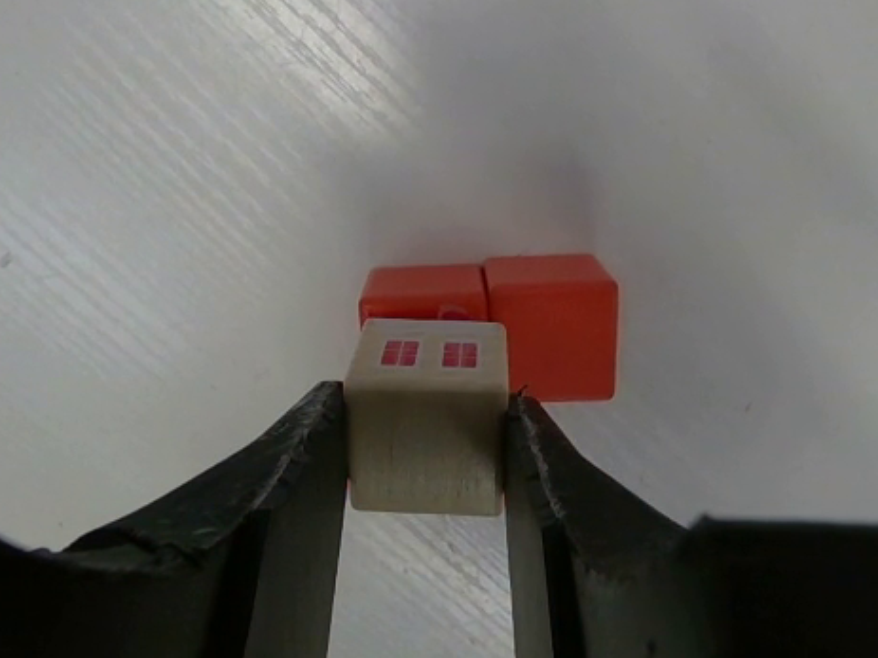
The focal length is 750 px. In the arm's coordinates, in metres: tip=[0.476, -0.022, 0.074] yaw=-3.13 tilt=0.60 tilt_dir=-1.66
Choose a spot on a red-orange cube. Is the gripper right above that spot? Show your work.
Red-orange cube: pixel (556, 302)
Spot straight below the gripper: (426, 406)
Offset right in the image ≈ 0.030 m
Offset up in the image ≈ 0.015 m
Image right, in the arm's axes = (cos(yaw), sin(yaw)) = (cos(-3.13), sin(-3.13)) = (-1.000, -0.012)
Image up, in the arm's axes = (-sin(yaw), cos(yaw)) = (0.012, -1.000)
Move = offset right × image right + offset up × image up = 0.030 × (-1.000, -0.012) + 0.015 × (0.012, -1.000) = (-0.030, -0.015) m
New position = tip + move = (0.476, -0.022) + (-0.030, -0.015) = (0.446, -0.037) m
Distance to move = √((-0.030)² + (-0.015)²) = 0.034 m
Lined up (within 0.02 m)? 0.034 ≥ 0.02, so no
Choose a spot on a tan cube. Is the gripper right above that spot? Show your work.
Tan cube: pixel (425, 387)
Spot straight below the gripper: (426, 406)
Offset right in the image ≈ -0.001 m
Offset up in the image ≈ 0.009 m
Image right, in the arm's axes = (cos(yaw), sin(yaw)) = (cos(-3.13), sin(-3.13)) = (-1.000, -0.012)
Image up, in the arm's axes = (-sin(yaw), cos(yaw)) = (0.012, -1.000)
Move = offset right × image right + offset up × image up = -0.001 × (-1.000, -0.012) + 0.009 × (0.012, -1.000) = (0.001, -0.009) m
New position = tip + move = (0.476, -0.022) + (0.001, -0.009) = (0.477, -0.031) m
Distance to move = √(0.001² + (-0.009)²) = 0.009 m
Lined up (within 0.02 m)? 0.009 < 0.02, so yes
